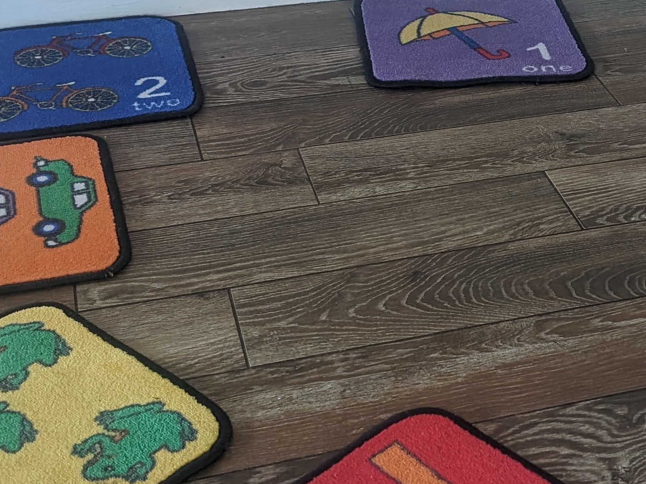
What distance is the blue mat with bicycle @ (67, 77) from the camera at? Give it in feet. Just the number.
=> 8
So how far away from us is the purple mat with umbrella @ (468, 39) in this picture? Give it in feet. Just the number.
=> 8
